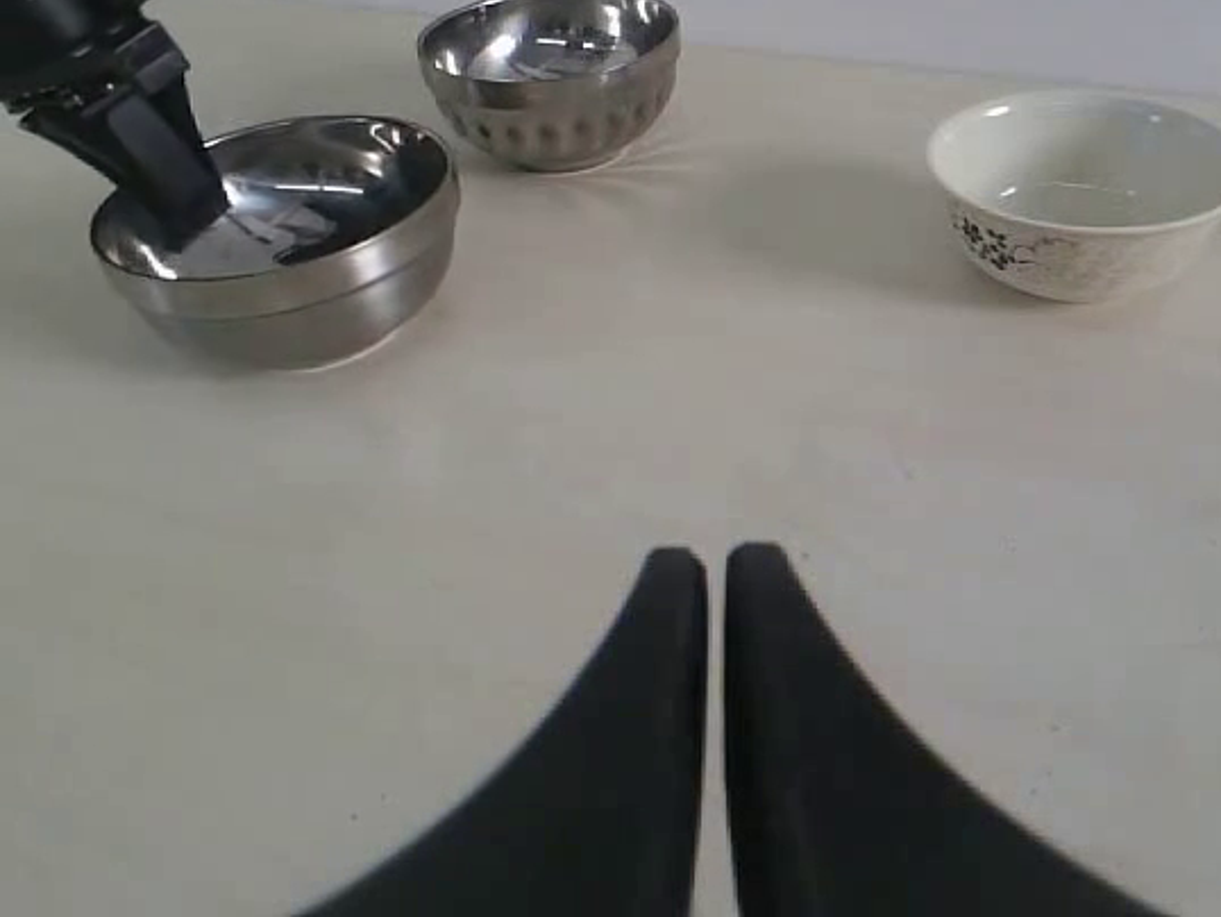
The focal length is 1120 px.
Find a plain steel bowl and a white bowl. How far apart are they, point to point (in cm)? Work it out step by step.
Plain steel bowl: at (598, 41), depth ≈ 62.0 cm
White bowl: at (1085, 196), depth ≈ 51.4 cm
Gap across the image ≈ 25.5 cm
Depth gap = 62.0 − 51.4 = 10.6 cm
Straight-line distance = √(gap across the image² + depth gap²) = √(25.5² + 10.6²) = 27.6 cm
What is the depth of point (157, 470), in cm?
40.9
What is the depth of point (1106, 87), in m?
0.644
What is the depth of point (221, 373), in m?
0.457
